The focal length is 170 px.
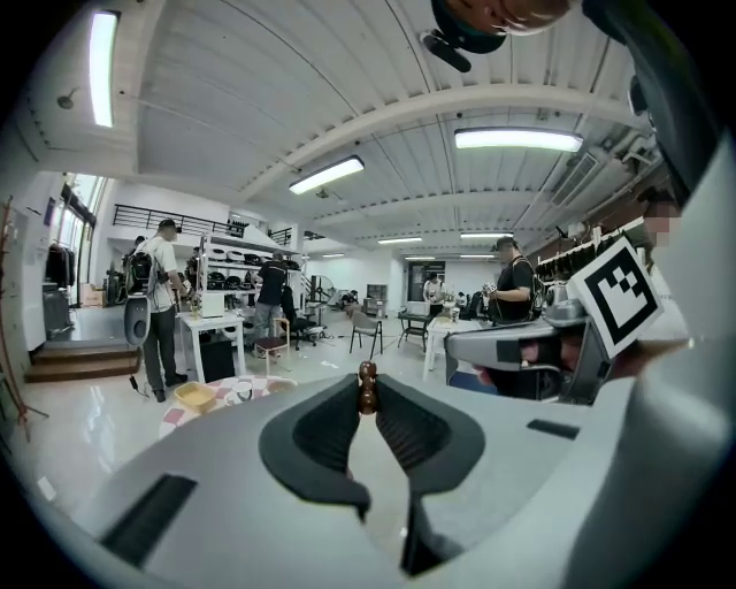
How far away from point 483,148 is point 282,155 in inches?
100.63

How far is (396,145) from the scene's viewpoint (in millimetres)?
1717

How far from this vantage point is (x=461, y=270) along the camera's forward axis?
604.7 cm

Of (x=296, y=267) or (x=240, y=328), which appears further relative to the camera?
(x=296, y=267)

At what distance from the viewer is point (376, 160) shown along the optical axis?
2026 millimetres

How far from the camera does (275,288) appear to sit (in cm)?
248.1

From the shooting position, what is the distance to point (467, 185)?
7.807 ft

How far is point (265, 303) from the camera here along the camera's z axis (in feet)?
7.940

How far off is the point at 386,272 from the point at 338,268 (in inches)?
70.93

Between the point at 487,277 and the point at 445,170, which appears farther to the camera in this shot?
the point at 487,277

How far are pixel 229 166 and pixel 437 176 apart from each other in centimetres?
313.4

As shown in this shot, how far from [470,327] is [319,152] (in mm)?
2684

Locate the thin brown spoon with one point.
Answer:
(367,388)

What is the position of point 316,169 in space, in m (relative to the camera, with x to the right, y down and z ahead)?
(-0.746, -1.837, 2.223)

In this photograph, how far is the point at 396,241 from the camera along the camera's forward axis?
461.4 centimetres

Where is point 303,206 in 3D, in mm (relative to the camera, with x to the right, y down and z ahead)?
(-1429, -1938, 3536)

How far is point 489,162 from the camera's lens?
1.716 m

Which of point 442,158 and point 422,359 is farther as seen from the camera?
point 422,359
